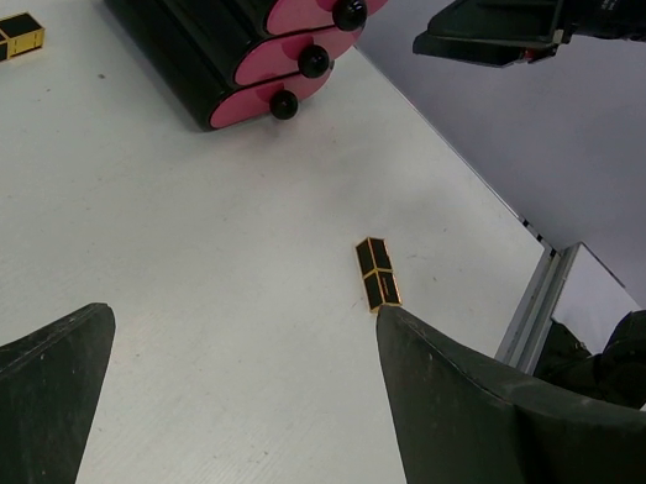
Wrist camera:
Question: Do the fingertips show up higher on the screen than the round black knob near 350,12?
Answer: no

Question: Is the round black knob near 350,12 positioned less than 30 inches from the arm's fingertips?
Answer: yes

